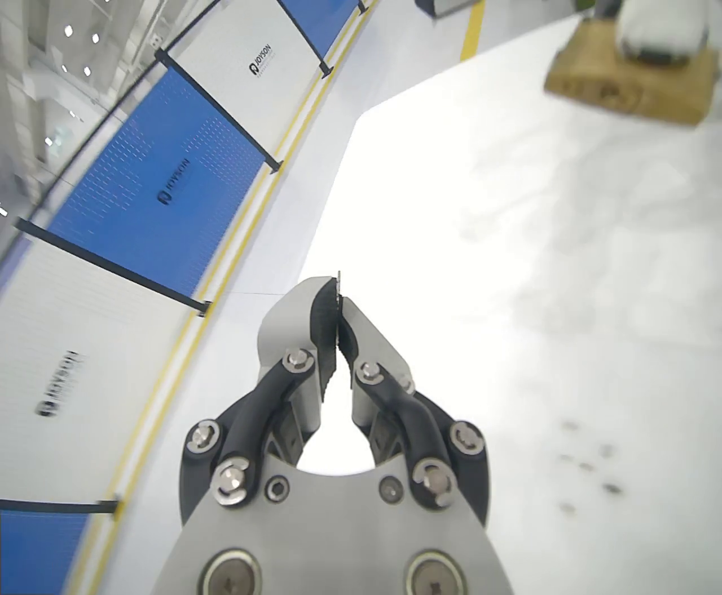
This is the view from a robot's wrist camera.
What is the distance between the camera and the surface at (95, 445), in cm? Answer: Approximately 152.2 centimetres.
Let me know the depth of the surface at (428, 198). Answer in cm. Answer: Approximately 38.2 centimetres.
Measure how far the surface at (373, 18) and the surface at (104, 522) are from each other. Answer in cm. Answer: Approximately 513.5 centimetres.
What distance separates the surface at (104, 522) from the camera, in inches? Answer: Approximately 60.1 inches.
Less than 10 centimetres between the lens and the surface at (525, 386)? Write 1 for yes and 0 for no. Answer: 0
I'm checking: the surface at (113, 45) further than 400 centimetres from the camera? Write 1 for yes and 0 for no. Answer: 0
